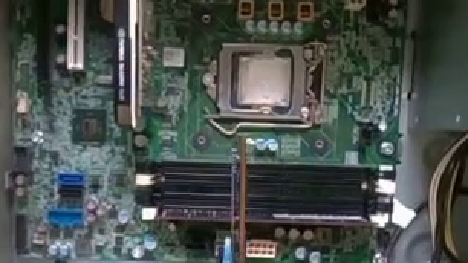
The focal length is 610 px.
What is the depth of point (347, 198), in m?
0.38
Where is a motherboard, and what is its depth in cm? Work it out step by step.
Position in the image: (191, 20)
Opposite edges: (17, 53), (400, 64)
Apparent size = √((400 − 17)² + (64 − 53)²) = 383 px
True size ≈ 24.2 cm
Distance = focal length × true size / apparent size = 610 × 24.2 / 383 = 38.5 cm
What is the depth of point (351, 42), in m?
0.38
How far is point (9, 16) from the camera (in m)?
0.37
